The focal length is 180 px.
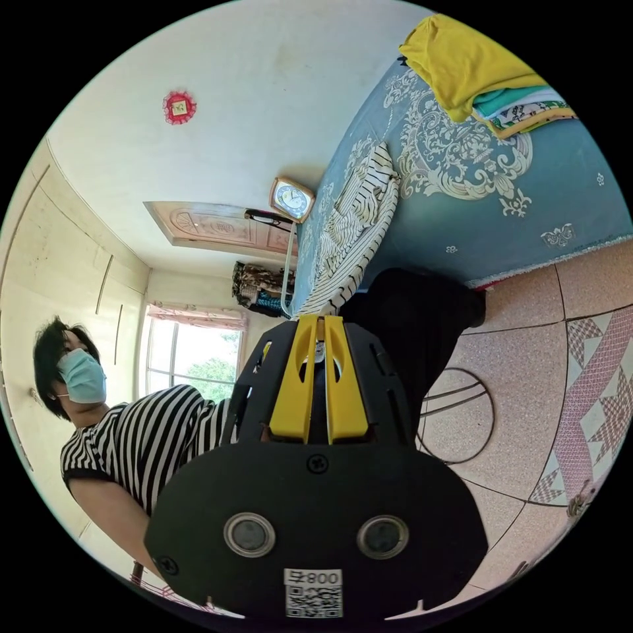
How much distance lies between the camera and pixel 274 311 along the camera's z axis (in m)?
3.560

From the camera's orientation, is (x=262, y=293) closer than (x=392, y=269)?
No

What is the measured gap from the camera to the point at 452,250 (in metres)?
0.336

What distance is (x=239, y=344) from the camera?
3745 mm

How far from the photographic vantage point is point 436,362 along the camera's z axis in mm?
441

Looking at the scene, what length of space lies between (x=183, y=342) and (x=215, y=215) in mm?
3031

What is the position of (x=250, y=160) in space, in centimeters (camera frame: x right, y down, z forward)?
(-56.0, -130.9, 110.7)

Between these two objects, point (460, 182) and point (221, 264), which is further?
point (221, 264)

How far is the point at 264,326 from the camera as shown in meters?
3.798

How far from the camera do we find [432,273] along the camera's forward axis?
47.1 cm

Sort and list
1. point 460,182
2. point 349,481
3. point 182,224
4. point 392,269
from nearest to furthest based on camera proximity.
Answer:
point 349,481 < point 460,182 < point 392,269 < point 182,224

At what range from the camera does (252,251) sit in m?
2.804

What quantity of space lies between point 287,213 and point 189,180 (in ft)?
3.540

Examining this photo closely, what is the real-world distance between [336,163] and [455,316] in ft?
3.919

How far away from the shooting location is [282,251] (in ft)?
9.354

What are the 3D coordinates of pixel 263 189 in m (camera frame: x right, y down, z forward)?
(-0.528, -1.252, 1.456)

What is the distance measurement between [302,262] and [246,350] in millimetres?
2873

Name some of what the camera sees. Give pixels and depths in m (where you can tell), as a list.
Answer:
- tiled floor (527, 369)
- bright window (188, 352)
- carved wooden door (217, 225): 2.125 m
